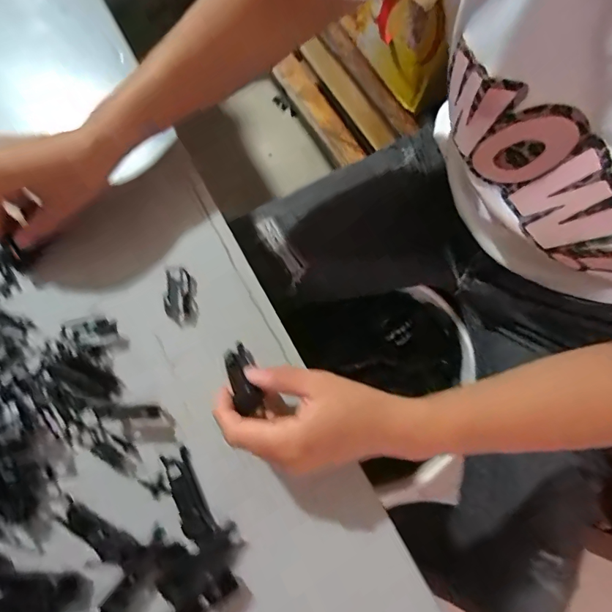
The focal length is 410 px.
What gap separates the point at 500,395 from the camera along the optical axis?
0.296m

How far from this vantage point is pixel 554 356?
1.070 ft

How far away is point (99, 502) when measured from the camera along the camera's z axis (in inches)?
12.43

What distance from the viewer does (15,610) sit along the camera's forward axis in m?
0.301

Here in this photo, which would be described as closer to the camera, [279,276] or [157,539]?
[157,539]

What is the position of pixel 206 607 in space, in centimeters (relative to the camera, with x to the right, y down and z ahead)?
(-7.1, 21.3, 29.3)

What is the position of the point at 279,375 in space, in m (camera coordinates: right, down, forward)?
(-0.019, 0.050, 0.295)

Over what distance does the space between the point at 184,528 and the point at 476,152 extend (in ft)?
1.122

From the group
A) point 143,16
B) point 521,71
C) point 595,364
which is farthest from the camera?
point 143,16

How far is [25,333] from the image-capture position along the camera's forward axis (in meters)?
0.355

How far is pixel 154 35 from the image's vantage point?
112.8 cm

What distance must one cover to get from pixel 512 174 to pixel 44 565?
0.439m

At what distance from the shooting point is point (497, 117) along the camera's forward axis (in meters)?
0.258

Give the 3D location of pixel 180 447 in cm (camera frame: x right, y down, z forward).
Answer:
(-9.9, 11.1, 32.5)

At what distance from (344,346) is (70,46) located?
64.7 centimetres

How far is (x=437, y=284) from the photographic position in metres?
0.505

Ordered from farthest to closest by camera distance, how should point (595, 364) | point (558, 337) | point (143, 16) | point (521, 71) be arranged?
point (143, 16)
point (558, 337)
point (595, 364)
point (521, 71)

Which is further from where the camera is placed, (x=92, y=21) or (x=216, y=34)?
(x=92, y=21)

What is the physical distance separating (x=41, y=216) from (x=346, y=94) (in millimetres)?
526

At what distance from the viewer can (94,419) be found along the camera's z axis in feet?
1.076

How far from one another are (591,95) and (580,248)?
3.47 inches

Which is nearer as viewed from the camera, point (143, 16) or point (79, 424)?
point (79, 424)

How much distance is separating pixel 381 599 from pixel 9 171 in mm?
464
